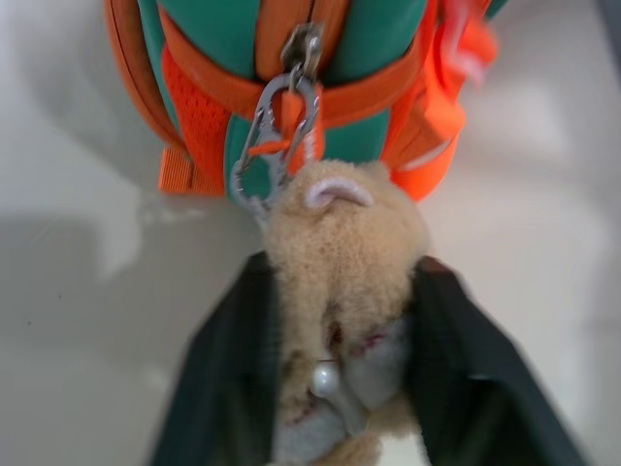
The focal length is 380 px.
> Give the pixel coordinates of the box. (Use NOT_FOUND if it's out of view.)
NOT_FOUND
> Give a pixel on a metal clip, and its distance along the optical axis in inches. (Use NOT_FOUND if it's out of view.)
(277, 137), 3.6 inches
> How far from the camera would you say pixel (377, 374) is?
3.1 inches
